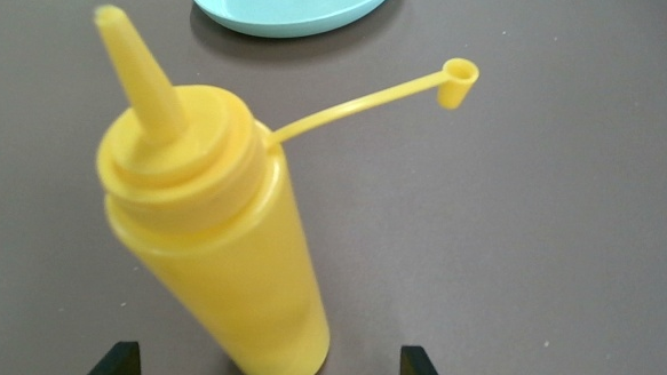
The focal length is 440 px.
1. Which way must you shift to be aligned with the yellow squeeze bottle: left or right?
Left
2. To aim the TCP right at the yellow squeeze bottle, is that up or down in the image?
Up
